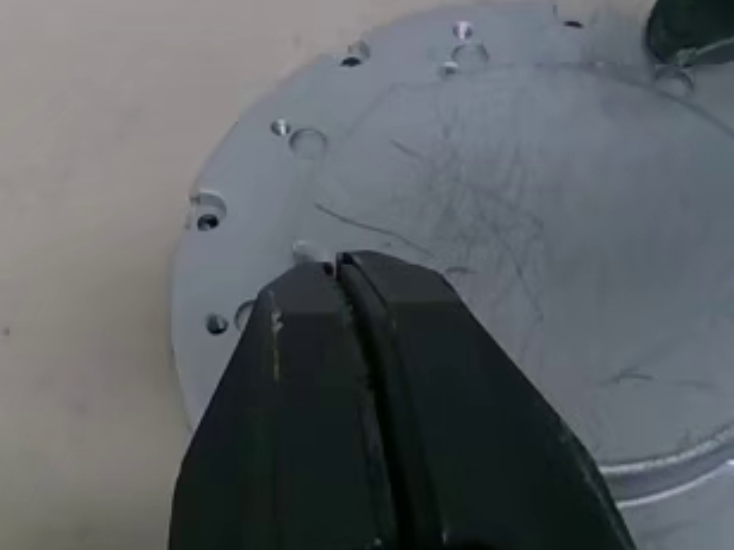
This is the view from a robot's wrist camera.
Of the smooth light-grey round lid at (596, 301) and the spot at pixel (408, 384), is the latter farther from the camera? no
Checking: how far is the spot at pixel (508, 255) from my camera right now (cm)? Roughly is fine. 12 centimetres
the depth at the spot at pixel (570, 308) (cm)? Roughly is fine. 12 centimetres
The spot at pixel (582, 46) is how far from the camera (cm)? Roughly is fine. 14 centimetres
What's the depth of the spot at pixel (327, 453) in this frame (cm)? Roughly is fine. 7 centimetres
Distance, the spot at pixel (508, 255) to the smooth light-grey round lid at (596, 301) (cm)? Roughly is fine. 1 centimetre
